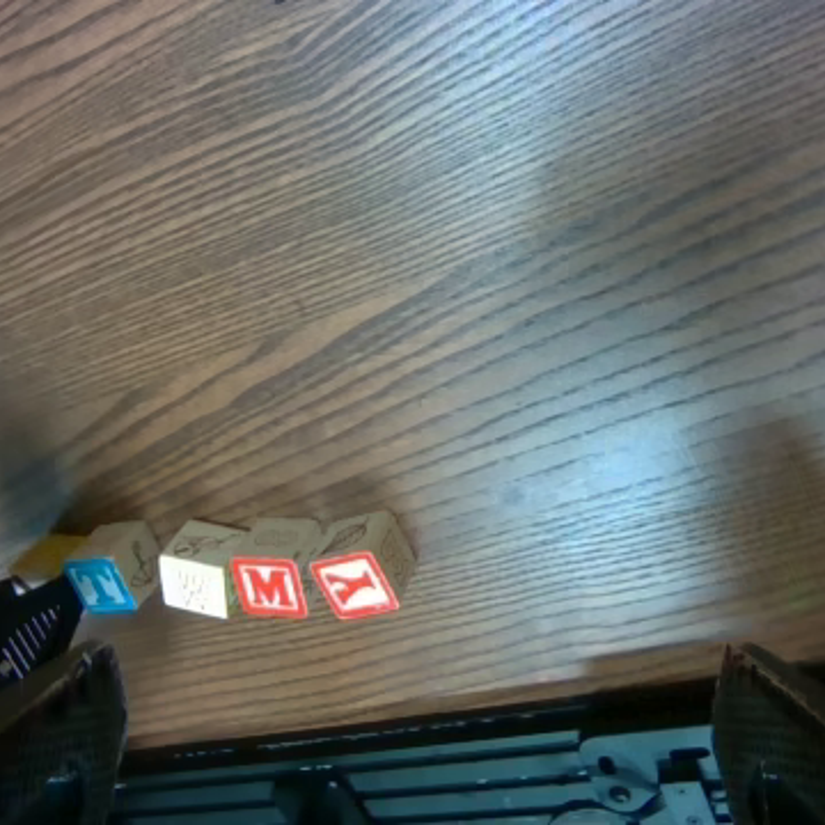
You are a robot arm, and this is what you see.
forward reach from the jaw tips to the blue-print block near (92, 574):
20.4 centimeters
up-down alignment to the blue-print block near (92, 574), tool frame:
13.8 centimeters down
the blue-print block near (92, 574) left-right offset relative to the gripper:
14.9 centimeters to the left
